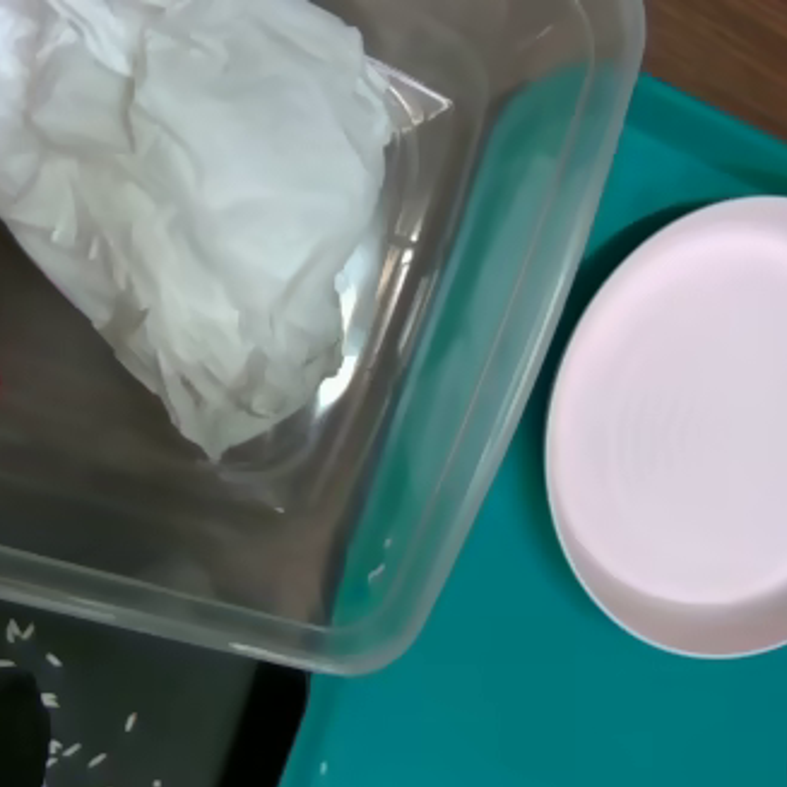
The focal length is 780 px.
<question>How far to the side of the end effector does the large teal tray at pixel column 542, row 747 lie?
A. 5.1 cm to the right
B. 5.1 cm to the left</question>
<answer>A.</answer>
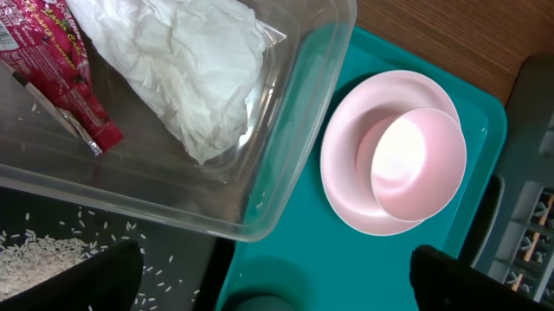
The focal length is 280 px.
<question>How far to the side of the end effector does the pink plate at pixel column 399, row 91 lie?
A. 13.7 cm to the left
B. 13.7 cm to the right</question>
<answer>B.</answer>
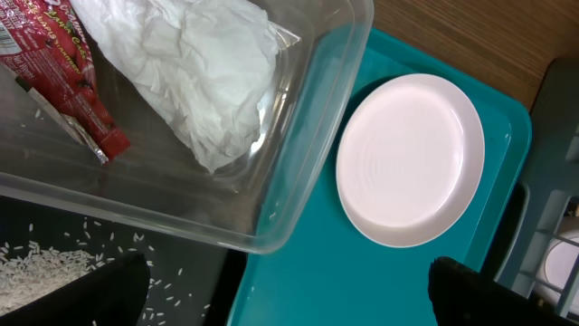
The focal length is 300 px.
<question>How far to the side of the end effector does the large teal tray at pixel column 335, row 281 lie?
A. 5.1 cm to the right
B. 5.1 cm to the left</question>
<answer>A.</answer>
